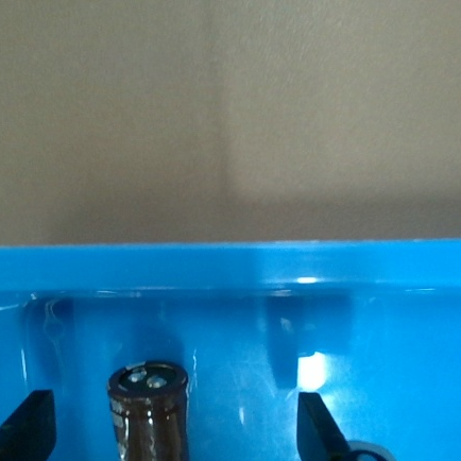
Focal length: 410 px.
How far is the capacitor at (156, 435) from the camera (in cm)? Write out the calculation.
True size ~ 2.5 cm
Endpoints: (116, 437), (186, 434)
Size in the image = sqrt((186 - 116)**2 + (437 - 434)**2) = 70 px
Depth = focal length * true size / size in the image = 410 * 2.5 / 70 = 14.6 cm
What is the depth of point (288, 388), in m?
0.16
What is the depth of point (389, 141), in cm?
14.6
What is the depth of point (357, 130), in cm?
14.6
